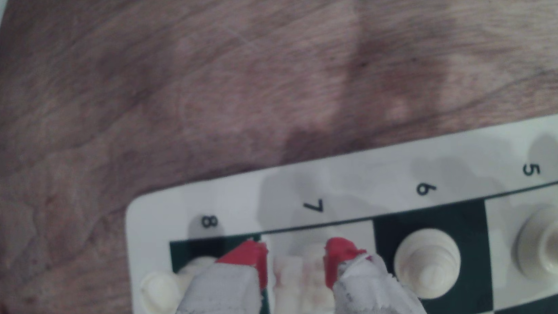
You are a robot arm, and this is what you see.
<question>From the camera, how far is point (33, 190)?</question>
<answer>~18.8 centimetres.</answer>
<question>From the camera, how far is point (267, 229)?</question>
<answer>~14.1 centimetres.</answer>
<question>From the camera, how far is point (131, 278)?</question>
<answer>~15.6 centimetres.</answer>
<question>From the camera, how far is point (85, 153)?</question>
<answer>~17.7 centimetres.</answer>
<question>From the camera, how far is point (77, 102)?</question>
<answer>~18.5 centimetres.</answer>
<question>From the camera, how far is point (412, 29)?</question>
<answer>~13.7 centimetres.</answer>
